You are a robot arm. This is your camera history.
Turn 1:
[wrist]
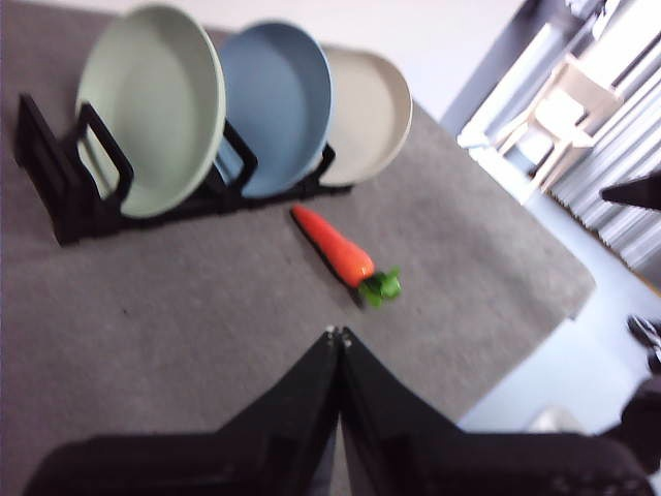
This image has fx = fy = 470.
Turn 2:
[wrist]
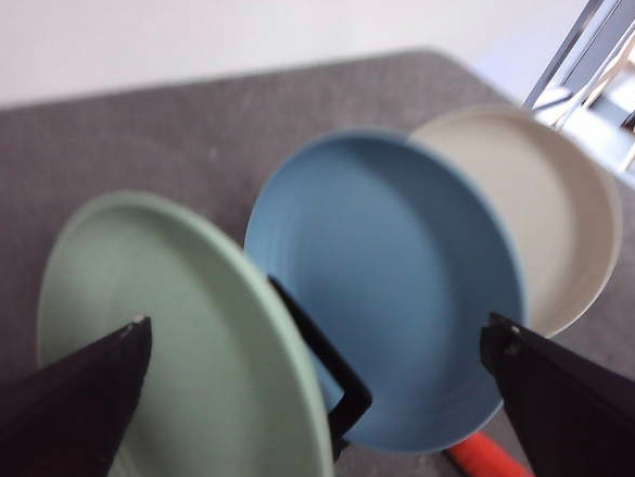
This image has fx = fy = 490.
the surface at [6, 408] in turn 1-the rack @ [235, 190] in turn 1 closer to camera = surface at [6, 408] in turn 1
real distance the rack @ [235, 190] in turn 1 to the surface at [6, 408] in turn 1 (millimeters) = 302
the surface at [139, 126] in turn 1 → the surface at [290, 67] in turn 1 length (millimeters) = 181
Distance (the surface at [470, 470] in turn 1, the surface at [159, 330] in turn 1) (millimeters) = 406
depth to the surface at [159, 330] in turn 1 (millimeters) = 416
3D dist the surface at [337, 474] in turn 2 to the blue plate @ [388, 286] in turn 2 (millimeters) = 136
